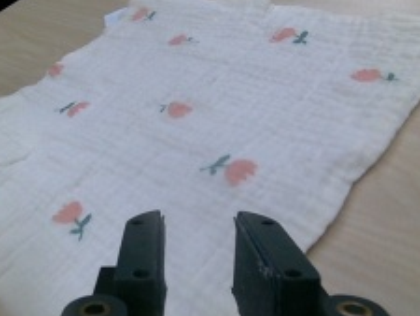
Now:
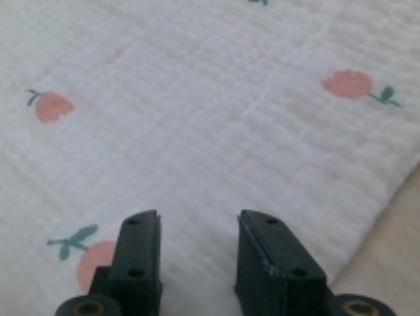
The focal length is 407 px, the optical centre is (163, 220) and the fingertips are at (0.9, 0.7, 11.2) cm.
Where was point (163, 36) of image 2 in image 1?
[242, 67]
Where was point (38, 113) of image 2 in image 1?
[170, 113]
